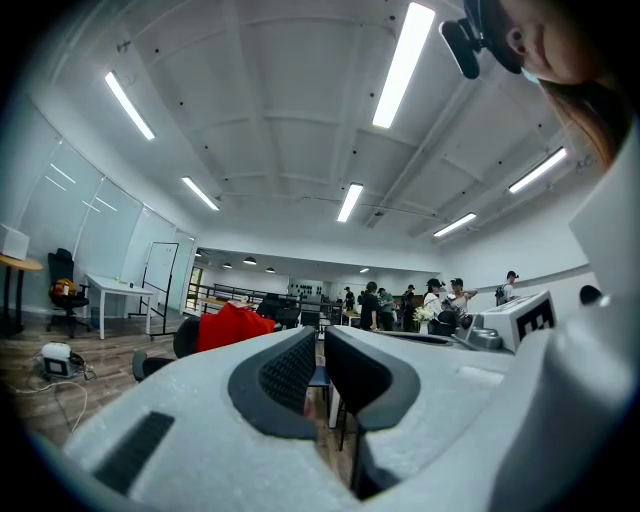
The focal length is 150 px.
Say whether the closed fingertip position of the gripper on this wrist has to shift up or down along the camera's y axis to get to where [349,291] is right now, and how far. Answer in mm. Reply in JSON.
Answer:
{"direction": "down", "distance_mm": 1339}

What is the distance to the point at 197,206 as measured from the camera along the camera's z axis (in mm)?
3774

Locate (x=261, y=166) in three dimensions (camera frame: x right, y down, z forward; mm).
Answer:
(-1361, -2027, 3095)

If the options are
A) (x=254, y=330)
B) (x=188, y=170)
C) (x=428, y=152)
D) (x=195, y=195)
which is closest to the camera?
(x=254, y=330)

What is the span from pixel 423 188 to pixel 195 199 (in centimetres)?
614.3

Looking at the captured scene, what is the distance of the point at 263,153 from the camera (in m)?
2.666

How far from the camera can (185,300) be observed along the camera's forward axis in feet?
12.266

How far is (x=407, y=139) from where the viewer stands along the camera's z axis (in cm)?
197.3

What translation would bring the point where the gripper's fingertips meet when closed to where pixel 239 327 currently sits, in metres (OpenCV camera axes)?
(-0.205, 0.127, 0.212)

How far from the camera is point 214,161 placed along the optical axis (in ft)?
9.172

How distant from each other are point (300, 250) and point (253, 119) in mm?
3357

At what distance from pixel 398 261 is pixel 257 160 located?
4.885 meters

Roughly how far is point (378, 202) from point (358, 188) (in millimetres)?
1899

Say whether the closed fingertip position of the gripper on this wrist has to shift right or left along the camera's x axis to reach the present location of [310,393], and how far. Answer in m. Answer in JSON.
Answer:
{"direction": "left", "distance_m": 0.130}

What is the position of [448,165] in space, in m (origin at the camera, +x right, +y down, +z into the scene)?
(2.500, -1.722, 2.161)

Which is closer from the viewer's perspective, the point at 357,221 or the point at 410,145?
the point at 410,145

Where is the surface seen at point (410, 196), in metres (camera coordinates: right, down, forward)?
(2.203, -1.397, 3.238)

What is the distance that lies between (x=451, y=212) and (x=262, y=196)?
5.360 m

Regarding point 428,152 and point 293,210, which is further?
point 293,210

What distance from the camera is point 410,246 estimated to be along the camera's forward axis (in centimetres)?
472.9

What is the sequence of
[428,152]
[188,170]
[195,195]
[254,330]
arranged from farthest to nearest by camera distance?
[195,195], [188,170], [428,152], [254,330]

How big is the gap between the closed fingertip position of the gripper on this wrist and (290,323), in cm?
300.5

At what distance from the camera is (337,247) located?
4.541m

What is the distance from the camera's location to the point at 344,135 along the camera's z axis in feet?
7.014

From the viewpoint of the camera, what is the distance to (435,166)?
228.9 cm

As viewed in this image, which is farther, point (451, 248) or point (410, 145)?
point (451, 248)

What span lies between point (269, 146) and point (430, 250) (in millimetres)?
5799
